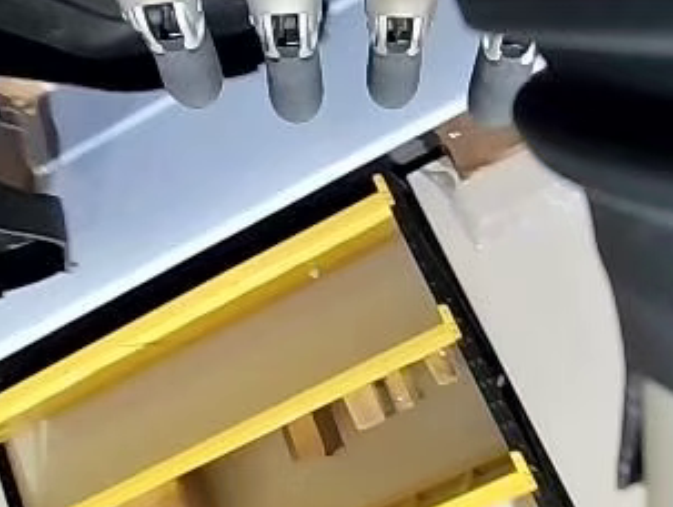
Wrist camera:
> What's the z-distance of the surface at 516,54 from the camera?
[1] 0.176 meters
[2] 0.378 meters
1
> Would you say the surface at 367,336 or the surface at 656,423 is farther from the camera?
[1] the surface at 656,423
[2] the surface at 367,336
2
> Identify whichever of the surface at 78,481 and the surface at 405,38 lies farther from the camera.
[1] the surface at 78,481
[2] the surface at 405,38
1
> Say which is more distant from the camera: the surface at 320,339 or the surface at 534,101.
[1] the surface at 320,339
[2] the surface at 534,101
1
